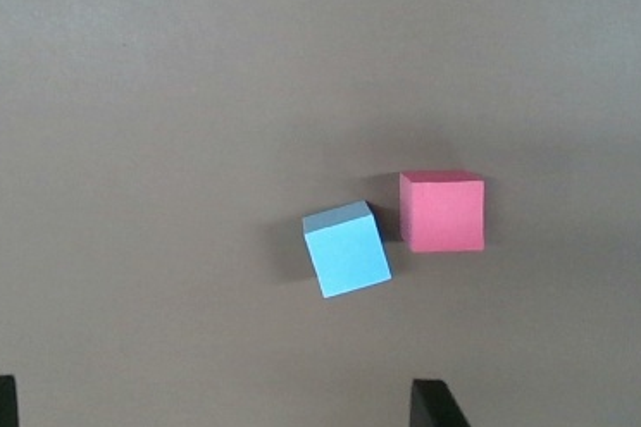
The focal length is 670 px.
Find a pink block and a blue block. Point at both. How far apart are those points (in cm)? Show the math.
Pink block: at (440, 200), depth ≈ 55.2 cm
Blue block: at (343, 236), depth ≈ 55.9 cm
Offset in the image plane ≈ 8.5 cm
Depth offset = 55.9 - 55.2 = 0.7 cm
Distance = sqrt(offset in the image plane^2 + depth offset^2) = sqrt(8.5^2 + 0.7^2) = 8.5 cm
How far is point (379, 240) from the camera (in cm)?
56.2
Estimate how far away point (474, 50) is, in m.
0.594
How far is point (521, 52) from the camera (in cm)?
59.2
